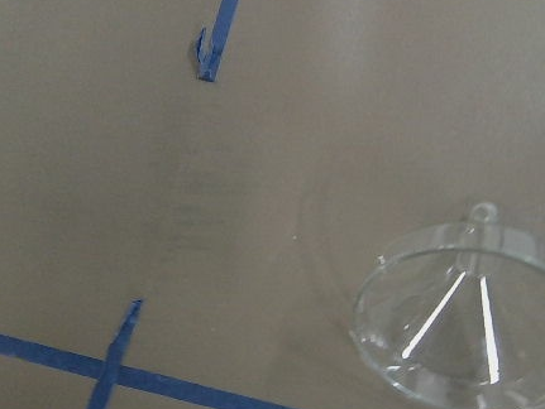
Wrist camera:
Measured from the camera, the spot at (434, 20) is 351 mm away.
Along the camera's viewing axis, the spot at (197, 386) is 295 mm out.
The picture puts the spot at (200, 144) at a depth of 332 mm.
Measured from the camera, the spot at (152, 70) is 344 mm away.
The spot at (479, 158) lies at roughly 326 mm from the camera.
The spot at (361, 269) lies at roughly 310 mm from the camera.
